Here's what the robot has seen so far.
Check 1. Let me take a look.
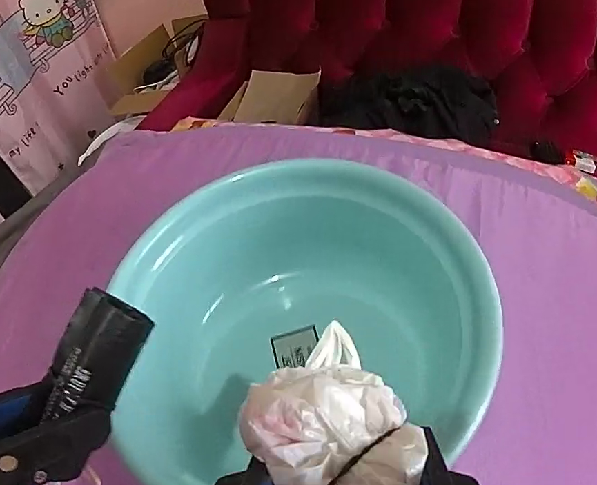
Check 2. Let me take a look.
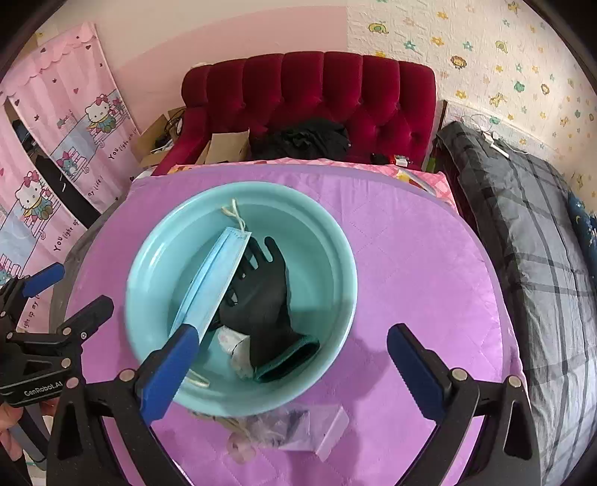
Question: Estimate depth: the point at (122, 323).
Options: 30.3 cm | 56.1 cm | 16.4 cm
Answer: 30.3 cm

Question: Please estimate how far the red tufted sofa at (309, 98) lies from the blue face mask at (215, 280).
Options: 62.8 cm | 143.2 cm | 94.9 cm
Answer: 94.9 cm

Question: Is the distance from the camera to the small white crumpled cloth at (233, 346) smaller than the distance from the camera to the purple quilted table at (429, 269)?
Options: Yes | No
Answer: Yes

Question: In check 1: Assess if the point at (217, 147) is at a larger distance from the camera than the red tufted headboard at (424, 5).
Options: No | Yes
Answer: No

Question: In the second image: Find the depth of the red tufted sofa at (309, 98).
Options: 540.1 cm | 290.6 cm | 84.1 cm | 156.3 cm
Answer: 84.1 cm

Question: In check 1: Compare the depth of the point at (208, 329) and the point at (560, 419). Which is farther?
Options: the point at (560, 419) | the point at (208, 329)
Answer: the point at (208, 329)

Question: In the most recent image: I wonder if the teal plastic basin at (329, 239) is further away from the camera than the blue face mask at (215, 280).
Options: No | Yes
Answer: No

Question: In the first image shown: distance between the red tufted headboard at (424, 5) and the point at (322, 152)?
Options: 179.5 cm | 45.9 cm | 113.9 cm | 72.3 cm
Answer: 72.3 cm

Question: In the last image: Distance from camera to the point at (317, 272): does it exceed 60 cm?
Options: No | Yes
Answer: No

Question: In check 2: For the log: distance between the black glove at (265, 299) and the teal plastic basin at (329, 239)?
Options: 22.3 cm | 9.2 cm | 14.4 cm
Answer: 9.2 cm

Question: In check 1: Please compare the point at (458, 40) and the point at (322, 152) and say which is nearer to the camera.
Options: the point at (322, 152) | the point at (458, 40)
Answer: the point at (322, 152)

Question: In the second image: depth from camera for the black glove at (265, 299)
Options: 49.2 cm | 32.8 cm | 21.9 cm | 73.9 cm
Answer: 21.9 cm

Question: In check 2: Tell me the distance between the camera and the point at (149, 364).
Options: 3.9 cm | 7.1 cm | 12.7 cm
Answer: 7.1 cm

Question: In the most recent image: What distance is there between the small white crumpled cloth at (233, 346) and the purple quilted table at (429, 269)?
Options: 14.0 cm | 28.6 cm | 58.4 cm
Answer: 28.6 cm

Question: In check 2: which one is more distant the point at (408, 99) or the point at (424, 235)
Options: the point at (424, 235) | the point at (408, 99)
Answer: the point at (408, 99)

